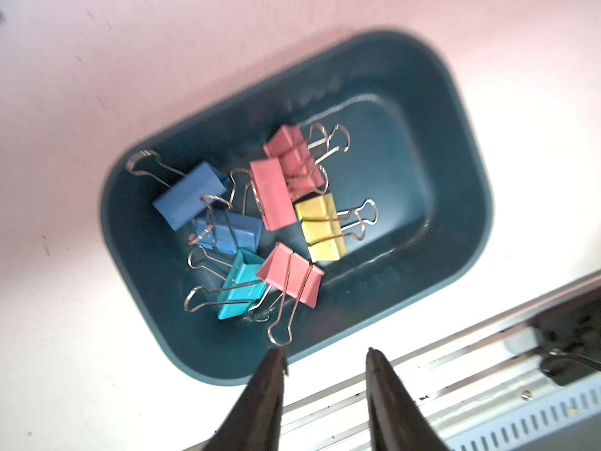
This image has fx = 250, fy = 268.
Query: How far does the camera sit from pixel column 477, row 228? Measure in centimeters. Format: JSON
Result: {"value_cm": 16.4}
Query: Is pixel column 411, row 74 more in the foreground than pixel column 58, row 281? Format: JSON
Result: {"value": true}
Query: From the camera's point of view, how much farther is pixel column 547, row 266 than pixel column 428, row 264? Measure in centimeters. Format: JSON
Result: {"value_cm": 3.6}
Query: What is the depth value of pixel column 97, row 304? Measure in centimeters. Format: JSON
Result: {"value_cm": 24.5}
Query: how far away is pixel column 477, row 228 from pixel column 58, row 281
Measure in centimeters. Format: JSON
Result: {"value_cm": 34.7}
Query: Tell me the distance from the viewpoint to pixel column 256, row 247. Measure in centimeters. Format: JSON
Result: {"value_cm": 21.4}
Query: What's the straight distance from pixel column 411, row 74 over to pixel column 428, row 264? Measure in centimeters. Format: JSON
Result: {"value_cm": 12.9}
